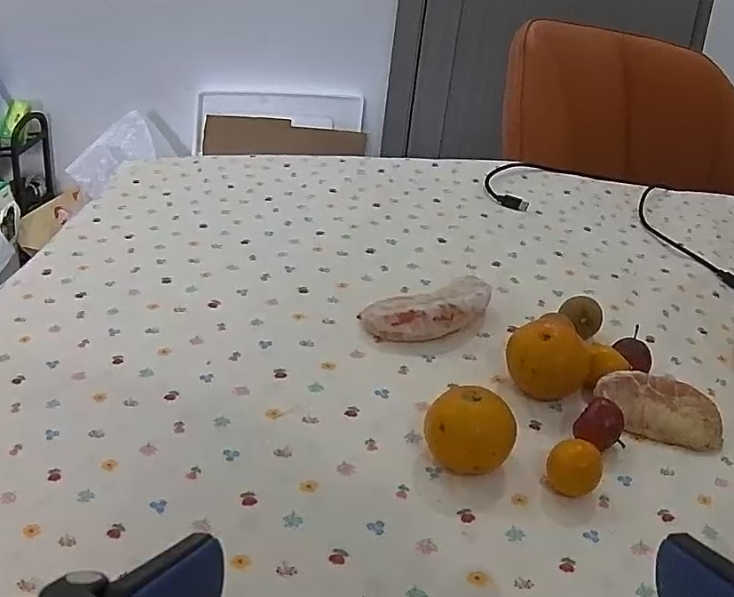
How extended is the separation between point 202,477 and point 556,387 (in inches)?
6.91

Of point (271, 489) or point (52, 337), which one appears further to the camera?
point (52, 337)

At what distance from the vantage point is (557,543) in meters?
0.244

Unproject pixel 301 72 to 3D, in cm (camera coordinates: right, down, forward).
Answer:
(-19.2, -63.1, 176.8)

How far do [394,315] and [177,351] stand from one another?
0.120 m

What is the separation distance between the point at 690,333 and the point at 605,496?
0.616 ft

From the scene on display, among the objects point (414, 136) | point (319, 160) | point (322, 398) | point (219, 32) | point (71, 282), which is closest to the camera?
point (322, 398)

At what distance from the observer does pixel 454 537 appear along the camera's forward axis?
0.246 metres

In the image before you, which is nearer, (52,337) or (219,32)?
(52,337)

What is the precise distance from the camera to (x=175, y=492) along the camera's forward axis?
0.847ft

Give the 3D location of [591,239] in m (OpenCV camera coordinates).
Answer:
(0.184, -0.052, 0.525)

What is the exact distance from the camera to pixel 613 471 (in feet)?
0.930

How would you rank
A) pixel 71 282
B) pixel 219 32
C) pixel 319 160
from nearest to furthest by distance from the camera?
pixel 71 282 < pixel 319 160 < pixel 219 32

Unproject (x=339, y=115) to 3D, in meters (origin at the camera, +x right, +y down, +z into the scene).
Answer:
(-0.084, -0.511, 1.802)

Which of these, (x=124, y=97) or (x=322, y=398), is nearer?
(x=322, y=398)

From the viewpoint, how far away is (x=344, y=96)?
178.4cm

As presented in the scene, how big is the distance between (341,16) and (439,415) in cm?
164.9

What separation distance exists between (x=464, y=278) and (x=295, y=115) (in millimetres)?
1496

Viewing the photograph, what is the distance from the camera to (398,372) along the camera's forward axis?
34.3 centimetres

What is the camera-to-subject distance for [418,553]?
239mm

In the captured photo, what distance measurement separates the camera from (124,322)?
367 mm

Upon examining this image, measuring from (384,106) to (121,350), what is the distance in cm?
158.0

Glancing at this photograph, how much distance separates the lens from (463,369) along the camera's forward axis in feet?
1.147
